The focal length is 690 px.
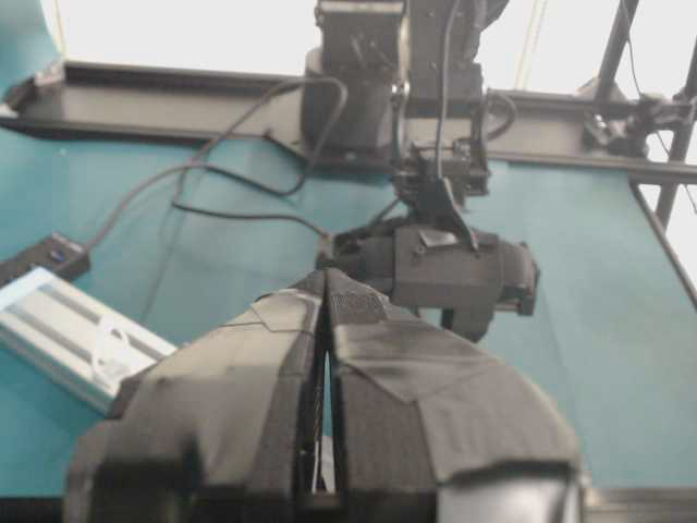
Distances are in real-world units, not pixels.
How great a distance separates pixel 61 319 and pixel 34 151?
0.312 m

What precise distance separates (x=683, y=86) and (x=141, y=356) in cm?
72.4

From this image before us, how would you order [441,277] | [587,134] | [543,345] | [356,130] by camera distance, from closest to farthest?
[441,277], [543,345], [356,130], [587,134]

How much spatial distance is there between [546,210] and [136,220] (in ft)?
1.348

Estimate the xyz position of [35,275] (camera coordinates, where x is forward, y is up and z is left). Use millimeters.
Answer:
(561, -15, 244)

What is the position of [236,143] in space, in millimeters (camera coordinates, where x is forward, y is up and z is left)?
(792, 130, 113)

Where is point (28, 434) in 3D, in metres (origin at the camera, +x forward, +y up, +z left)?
(0.464, -0.119, 0.207)

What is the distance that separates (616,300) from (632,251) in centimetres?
8.4

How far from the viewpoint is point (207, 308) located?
1.872ft

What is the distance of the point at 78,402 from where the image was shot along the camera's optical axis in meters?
0.490

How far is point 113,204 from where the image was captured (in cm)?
68.4

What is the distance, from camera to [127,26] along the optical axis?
146.3cm

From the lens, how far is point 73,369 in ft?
1.575

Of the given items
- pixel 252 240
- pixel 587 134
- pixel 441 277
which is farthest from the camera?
pixel 587 134

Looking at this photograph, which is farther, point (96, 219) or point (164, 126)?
point (164, 126)

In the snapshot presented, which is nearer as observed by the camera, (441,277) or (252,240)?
(441,277)

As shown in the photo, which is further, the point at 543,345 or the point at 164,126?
the point at 164,126

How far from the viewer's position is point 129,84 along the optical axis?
90.2 cm

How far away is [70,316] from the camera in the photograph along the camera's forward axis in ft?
1.715

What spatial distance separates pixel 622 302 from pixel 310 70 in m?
0.392

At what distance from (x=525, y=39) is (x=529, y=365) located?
109.2 cm

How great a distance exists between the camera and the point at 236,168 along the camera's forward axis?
749mm

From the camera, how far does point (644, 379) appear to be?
0.533 m
